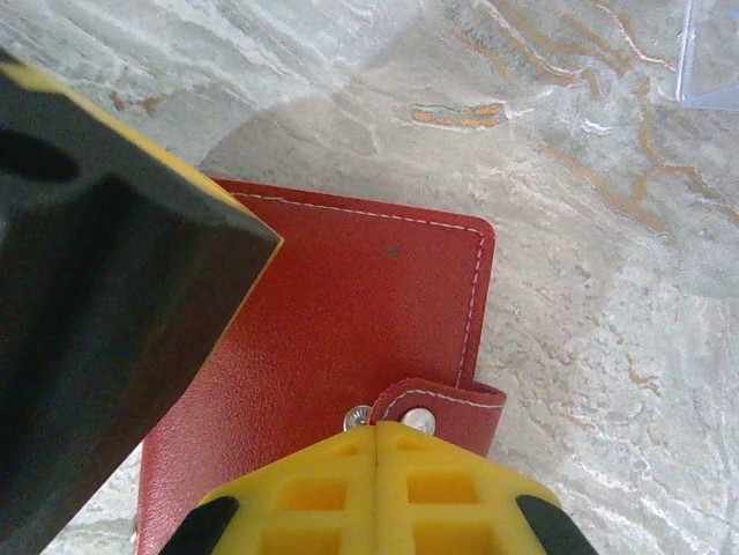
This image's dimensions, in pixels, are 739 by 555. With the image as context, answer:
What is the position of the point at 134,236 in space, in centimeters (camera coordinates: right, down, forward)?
(-1.9, -0.3, 3.6)

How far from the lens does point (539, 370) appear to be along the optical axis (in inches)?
4.96

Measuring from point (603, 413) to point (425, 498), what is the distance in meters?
0.081

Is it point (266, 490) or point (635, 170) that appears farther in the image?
point (635, 170)

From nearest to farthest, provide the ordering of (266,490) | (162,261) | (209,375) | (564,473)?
1. (162,261)
2. (266,490)
3. (209,375)
4. (564,473)

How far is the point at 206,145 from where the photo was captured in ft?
0.370

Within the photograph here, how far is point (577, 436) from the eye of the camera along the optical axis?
0.129 m

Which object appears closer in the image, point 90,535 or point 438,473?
point 438,473

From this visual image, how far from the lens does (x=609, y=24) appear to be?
11.5cm

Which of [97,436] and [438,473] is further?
[438,473]

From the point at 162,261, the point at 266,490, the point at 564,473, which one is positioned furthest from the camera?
the point at 564,473

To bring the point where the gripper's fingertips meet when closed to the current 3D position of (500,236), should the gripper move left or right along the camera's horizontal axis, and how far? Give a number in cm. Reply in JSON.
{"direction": "right", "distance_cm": 3.3}

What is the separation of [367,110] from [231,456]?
92 mm

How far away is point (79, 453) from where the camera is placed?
4.9 centimetres

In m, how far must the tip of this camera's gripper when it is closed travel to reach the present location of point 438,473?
0.024

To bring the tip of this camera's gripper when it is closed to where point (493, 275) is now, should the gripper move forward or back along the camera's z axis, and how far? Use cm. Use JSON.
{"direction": "forward", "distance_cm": 2.8}

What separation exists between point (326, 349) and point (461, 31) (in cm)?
8.6

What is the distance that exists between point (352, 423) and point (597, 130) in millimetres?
98

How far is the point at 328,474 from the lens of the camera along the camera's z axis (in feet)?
0.235

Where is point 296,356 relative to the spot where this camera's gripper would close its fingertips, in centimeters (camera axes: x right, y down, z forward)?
(-1.9, -1.7, 1.4)

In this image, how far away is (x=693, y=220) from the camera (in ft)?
0.404

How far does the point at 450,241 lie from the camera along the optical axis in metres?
0.108

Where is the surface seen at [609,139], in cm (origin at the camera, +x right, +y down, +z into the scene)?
(6.3, -3.7, 11.9)

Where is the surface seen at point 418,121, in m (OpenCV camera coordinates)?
(0.012, -0.040, 0.115)

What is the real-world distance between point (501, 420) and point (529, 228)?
0.178ft

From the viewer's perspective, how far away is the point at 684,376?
0.129m

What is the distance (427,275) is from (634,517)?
0.101 meters
